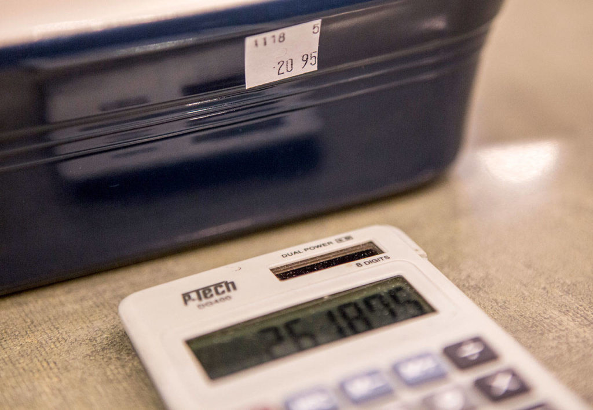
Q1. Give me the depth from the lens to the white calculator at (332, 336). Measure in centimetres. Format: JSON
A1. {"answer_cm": 21}

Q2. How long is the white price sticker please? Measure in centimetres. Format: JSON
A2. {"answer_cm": 2}

